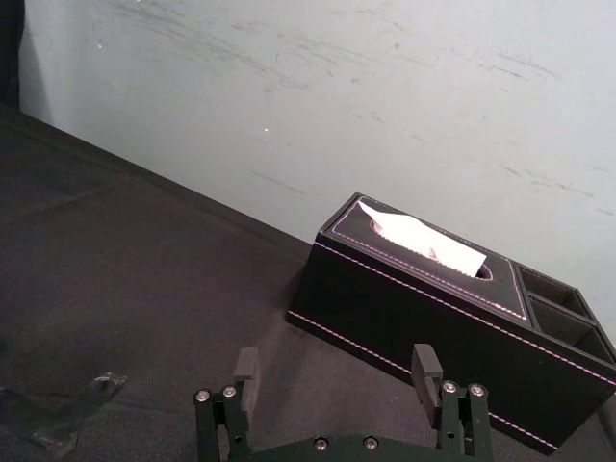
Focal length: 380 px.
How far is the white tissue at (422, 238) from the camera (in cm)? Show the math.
Real size ≈ 10.9 cm
Endpoints: (363, 211), (480, 266)
Size in pixels = sqrt((480 - 363)^2 + (266 - 211)^2) = 129 px
Distance = focal length * real size / size in pixels = 380 * 10.9 / 129 = 32.1 cm
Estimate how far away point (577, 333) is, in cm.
31.7
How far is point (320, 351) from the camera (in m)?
0.320
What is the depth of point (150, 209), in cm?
42.5
